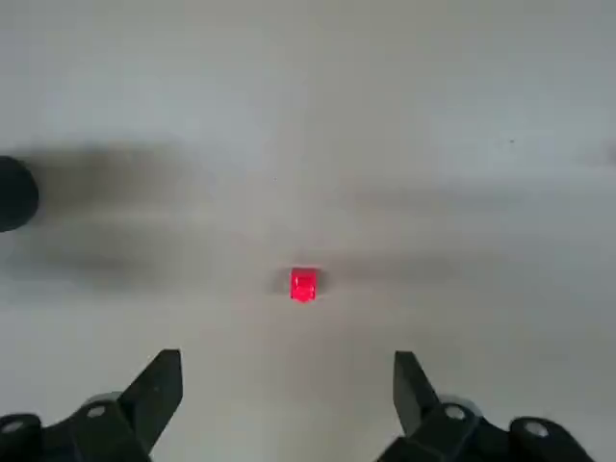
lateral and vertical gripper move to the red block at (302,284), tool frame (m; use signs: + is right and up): (-0.01, -0.05)
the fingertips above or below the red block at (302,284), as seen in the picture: below
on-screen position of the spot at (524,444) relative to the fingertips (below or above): below
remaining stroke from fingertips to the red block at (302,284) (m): 0.30
